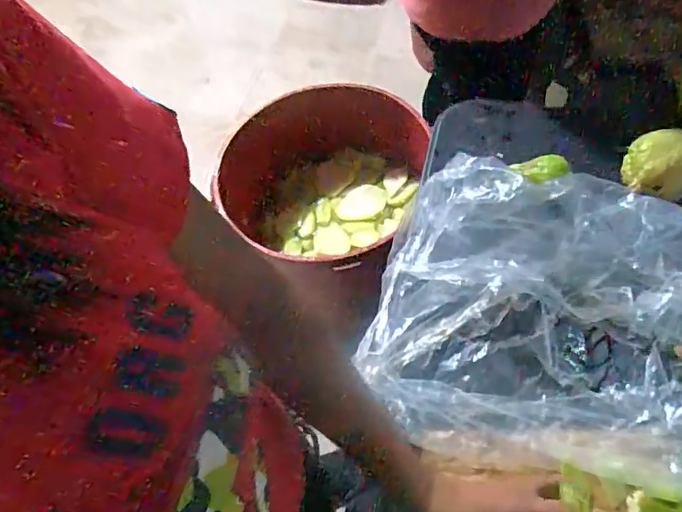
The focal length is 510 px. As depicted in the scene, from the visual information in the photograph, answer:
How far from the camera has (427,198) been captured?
2.180 ft

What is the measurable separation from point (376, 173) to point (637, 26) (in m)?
0.641

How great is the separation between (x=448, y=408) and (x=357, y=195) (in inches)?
29.27

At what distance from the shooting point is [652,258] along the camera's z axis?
557mm

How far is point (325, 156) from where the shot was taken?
4.042ft

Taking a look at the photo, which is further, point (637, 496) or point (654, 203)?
point (654, 203)

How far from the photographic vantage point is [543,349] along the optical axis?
1.875 feet

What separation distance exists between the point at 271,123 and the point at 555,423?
0.928m

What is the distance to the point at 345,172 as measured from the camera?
4.035 ft

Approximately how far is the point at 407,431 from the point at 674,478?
0.275 m

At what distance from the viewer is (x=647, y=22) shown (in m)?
0.866

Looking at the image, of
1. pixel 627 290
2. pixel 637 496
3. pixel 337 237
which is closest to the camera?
pixel 637 496

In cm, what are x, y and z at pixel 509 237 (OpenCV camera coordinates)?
(20.7, -2.3, 59.6)

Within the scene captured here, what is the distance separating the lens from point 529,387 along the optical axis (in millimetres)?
561

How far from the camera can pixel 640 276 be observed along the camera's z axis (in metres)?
0.561

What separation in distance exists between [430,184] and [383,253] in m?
0.281

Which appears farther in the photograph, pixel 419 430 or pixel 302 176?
pixel 302 176

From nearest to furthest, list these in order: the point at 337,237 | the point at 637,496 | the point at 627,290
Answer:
the point at 637,496, the point at 627,290, the point at 337,237

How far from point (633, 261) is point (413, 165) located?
688 mm

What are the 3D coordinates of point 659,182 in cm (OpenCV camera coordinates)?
(40.7, -9.4, 58.7)

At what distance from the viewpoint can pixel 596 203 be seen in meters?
0.588

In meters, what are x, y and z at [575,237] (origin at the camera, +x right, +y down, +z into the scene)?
(0.290, -0.022, 0.588)

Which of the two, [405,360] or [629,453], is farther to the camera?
[405,360]
